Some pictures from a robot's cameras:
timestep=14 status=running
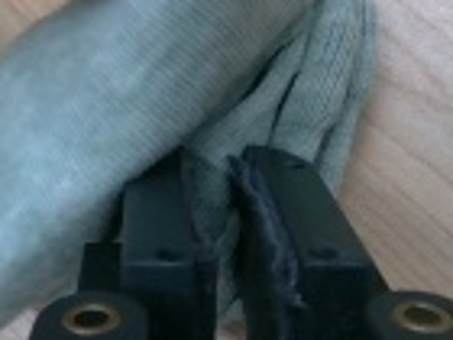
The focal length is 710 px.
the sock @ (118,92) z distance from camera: 0.076 m
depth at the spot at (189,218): 0.074 m
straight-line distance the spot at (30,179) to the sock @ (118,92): 0.015 m
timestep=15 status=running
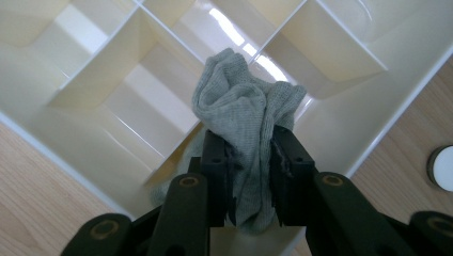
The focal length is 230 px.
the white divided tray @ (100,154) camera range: 0.112 m
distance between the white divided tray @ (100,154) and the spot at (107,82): 0.051 m
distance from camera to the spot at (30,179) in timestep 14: 0.079 m
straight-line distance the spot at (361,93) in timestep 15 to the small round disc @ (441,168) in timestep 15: 0.113 m
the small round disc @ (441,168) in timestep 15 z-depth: 0.176 m
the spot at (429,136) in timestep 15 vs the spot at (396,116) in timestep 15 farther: The spot at (429,136) in timestep 15
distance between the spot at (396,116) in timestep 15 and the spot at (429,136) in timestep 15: 0.125 m
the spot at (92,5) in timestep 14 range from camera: 0.080 m
